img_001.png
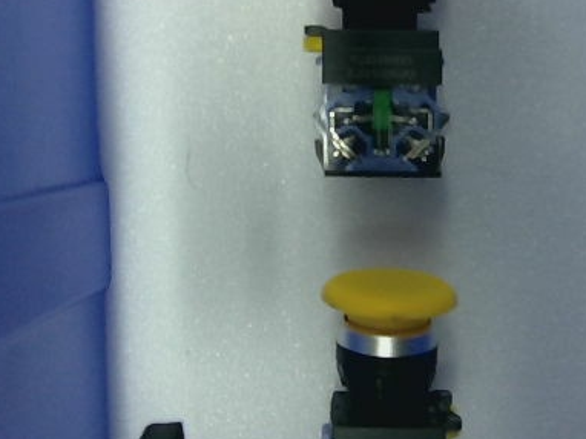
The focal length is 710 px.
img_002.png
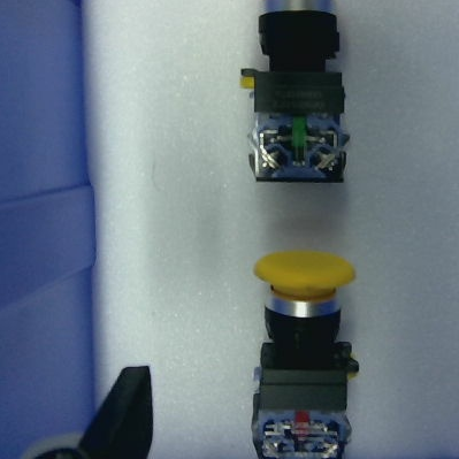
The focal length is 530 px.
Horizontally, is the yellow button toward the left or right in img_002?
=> Right
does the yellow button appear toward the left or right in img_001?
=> Right
